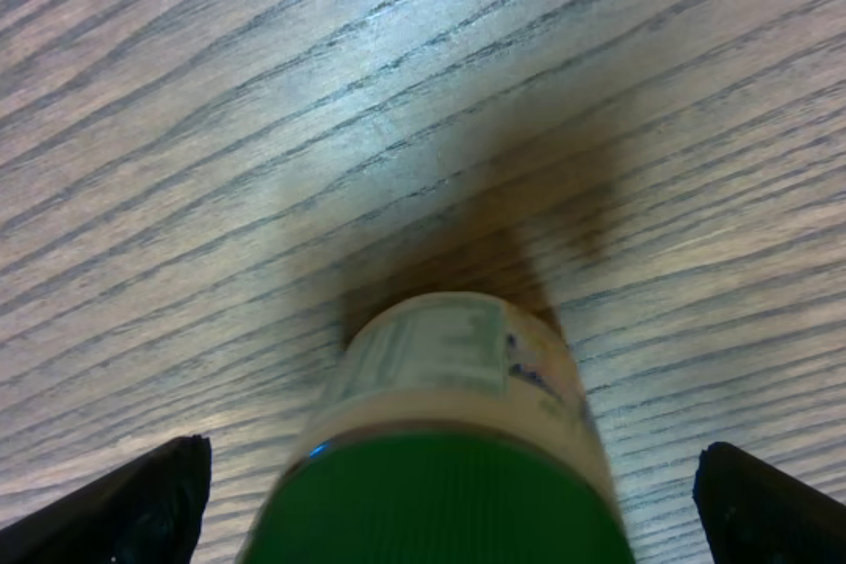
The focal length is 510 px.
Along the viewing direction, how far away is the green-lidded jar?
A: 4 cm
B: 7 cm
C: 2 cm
B: 7 cm
